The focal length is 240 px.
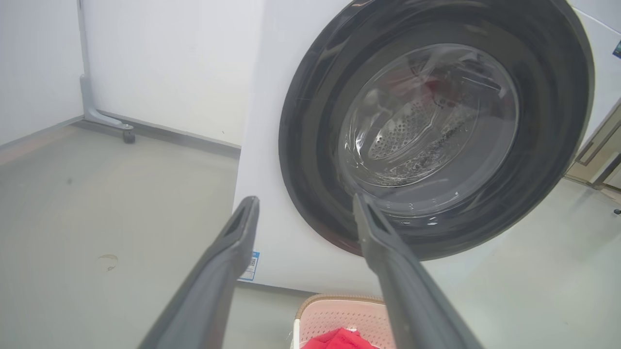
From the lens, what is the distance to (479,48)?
0.319 metres

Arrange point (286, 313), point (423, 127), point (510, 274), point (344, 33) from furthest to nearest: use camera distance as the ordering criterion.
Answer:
point (510, 274) → point (286, 313) → point (423, 127) → point (344, 33)

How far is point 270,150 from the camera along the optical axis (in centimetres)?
40.8

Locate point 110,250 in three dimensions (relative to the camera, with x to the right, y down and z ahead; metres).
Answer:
(-0.513, 0.165, 0.590)

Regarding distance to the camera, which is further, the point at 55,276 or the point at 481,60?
the point at 55,276

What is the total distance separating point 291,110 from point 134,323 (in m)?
0.528

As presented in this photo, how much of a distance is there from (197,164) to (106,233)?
46.9 centimetres

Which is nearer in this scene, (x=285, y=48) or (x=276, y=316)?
(x=285, y=48)

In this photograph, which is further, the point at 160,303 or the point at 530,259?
the point at 530,259

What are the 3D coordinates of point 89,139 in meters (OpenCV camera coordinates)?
(-0.951, -0.200, 0.977)

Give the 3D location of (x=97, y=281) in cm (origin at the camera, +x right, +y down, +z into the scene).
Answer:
(-48.4, 21.7, 51.6)

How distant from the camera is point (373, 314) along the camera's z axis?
1.748 feet

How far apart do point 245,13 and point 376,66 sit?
79.2cm

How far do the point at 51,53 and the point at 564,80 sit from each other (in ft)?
4.763

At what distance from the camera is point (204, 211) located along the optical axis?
801 millimetres

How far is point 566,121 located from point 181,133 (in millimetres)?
1270

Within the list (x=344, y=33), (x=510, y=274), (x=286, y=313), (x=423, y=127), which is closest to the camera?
(x=344, y=33)

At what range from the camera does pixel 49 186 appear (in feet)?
2.295

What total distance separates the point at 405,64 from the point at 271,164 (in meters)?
0.262

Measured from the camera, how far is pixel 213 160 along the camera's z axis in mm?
1097

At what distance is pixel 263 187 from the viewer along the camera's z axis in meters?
0.445

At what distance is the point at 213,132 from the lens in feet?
3.631

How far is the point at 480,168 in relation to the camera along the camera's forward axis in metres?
0.403
